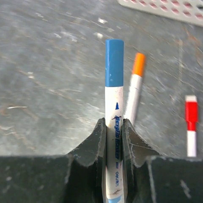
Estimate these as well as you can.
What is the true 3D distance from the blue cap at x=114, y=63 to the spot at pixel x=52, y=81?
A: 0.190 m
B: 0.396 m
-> A
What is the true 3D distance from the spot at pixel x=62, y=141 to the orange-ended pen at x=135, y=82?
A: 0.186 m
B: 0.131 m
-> B
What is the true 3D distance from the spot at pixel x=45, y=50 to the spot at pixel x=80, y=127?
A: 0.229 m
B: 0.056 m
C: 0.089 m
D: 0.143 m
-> D
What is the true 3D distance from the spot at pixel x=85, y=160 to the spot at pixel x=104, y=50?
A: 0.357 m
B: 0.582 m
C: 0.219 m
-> C
